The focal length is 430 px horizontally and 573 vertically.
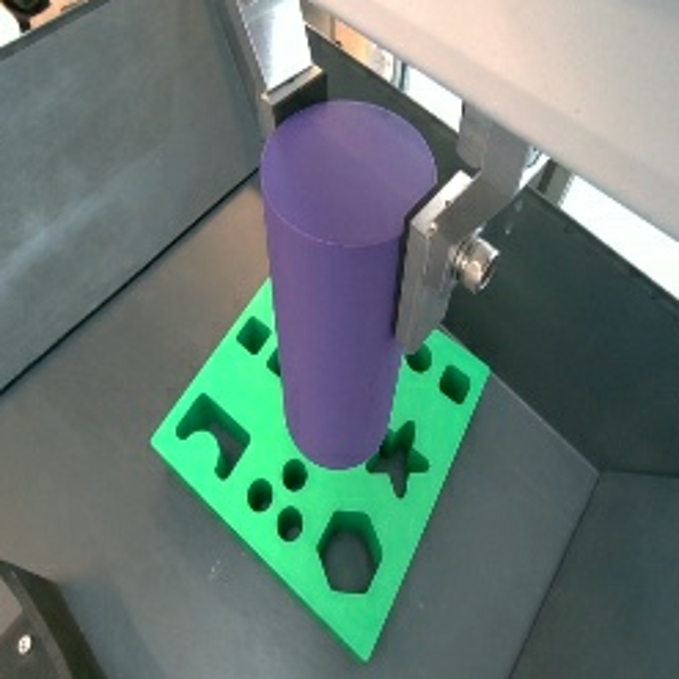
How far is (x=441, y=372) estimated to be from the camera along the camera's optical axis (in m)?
0.416

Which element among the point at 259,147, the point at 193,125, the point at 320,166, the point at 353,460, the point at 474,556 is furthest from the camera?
the point at 259,147

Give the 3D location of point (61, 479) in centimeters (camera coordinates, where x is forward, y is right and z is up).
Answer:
(41.0, -27.0, -10.2)

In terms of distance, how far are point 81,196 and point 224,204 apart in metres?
0.164

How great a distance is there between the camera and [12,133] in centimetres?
44.1

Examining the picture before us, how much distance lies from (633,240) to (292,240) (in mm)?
482

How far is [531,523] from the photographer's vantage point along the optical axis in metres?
0.410

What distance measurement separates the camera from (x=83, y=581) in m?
0.375

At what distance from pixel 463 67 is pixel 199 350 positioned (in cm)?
43.8

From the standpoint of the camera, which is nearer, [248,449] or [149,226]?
[248,449]

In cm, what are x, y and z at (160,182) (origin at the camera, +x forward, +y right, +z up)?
(52.0, -21.8, 14.3)

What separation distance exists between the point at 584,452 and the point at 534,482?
6.0 centimetres

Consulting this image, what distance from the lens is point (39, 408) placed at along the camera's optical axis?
0.439 metres

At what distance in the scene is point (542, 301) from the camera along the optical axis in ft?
1.347

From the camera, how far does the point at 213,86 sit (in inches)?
21.69

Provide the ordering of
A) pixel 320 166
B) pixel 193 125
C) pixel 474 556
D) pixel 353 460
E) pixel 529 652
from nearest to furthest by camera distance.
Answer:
pixel 320 166, pixel 353 460, pixel 529 652, pixel 474 556, pixel 193 125

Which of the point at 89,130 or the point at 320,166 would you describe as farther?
the point at 89,130

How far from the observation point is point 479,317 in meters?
0.464

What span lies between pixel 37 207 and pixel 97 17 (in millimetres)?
176

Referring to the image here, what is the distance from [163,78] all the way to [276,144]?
47.8 centimetres

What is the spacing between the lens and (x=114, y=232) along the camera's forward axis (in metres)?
0.493

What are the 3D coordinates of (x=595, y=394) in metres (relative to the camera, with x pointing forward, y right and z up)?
(0.407, 0.243, -0.039)

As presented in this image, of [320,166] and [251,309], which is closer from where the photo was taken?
[320,166]
